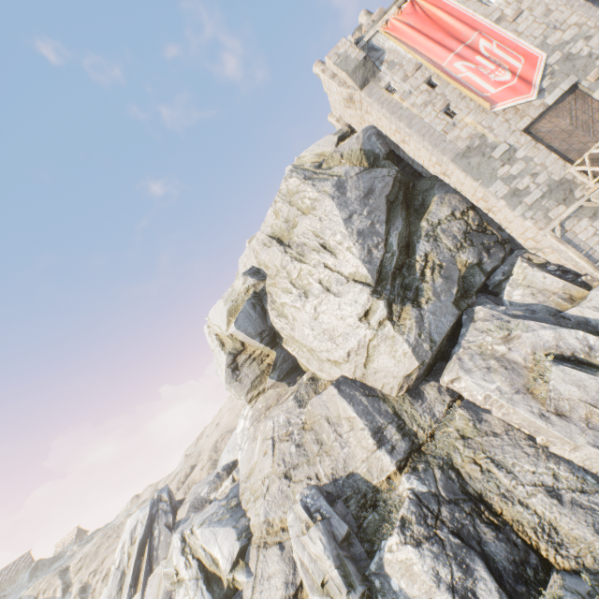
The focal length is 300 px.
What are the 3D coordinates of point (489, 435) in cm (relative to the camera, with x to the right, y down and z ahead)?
(745, 533, 1172)

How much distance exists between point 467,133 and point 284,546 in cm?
2097

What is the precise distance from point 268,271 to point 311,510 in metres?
13.9

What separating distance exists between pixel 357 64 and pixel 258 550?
24.8 m

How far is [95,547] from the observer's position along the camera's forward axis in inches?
1410

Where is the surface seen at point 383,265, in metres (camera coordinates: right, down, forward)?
(4.21, -1.72, 15.04)

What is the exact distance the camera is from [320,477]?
13.9m

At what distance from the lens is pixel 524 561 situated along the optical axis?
9039 millimetres

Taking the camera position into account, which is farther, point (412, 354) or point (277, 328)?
point (277, 328)

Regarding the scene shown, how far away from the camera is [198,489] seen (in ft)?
65.6

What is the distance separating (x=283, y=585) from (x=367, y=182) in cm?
1913

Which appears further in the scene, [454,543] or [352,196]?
[352,196]

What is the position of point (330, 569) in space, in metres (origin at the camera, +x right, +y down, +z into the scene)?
(1.09, 9.39, 10.41)

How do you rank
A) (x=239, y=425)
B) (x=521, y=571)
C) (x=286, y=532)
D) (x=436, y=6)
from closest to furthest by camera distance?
(x=521, y=571) → (x=286, y=532) → (x=436, y=6) → (x=239, y=425)

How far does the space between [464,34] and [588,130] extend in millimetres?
7698

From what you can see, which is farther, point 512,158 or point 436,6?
point 436,6

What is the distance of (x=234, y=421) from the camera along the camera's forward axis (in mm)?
45531

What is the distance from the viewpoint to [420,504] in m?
10.8

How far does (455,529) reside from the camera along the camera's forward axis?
1002 cm

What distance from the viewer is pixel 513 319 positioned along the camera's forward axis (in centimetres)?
1279

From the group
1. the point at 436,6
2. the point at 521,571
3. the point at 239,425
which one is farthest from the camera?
the point at 239,425

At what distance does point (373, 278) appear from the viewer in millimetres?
14570

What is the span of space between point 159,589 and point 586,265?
26.4 m
